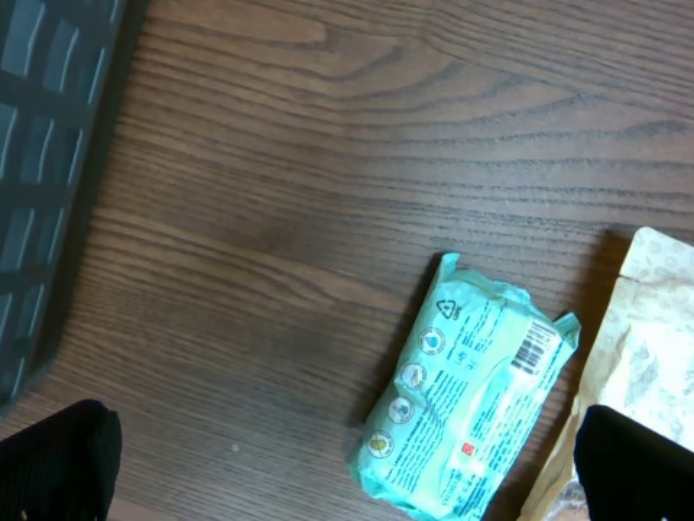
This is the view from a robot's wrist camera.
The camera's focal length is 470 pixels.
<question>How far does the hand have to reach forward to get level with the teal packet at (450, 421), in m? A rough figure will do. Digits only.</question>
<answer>0.10</answer>
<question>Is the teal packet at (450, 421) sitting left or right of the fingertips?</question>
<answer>right</answer>
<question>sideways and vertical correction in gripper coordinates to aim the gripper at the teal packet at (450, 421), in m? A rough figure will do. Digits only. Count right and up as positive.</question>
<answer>(0.05, -0.10)</answer>
